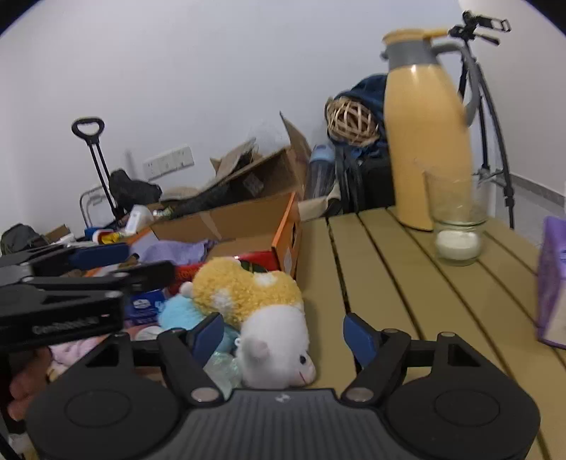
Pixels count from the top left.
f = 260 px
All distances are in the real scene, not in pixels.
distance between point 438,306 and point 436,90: 274 mm
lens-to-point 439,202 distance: 251 mm
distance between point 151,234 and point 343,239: 387 mm
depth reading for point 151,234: 507 mm
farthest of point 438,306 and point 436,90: Point 436,90
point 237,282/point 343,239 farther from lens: Point 343,239
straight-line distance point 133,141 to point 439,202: 1208 mm
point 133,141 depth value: 969 mm
